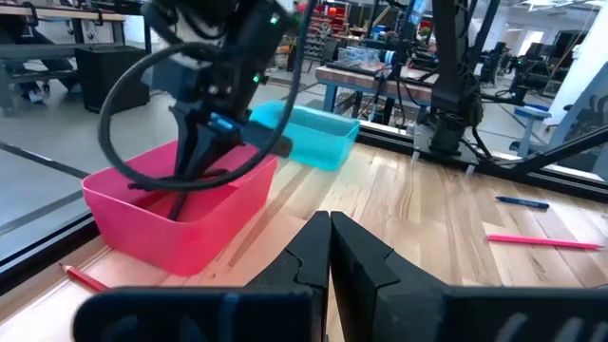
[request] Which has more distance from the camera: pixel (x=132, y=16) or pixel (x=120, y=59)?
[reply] pixel (x=132, y=16)
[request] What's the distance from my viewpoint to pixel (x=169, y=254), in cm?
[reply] 26.6 centimeters
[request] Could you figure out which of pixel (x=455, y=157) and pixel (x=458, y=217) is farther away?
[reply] pixel (x=455, y=157)
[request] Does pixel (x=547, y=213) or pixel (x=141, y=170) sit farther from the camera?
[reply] pixel (x=547, y=213)
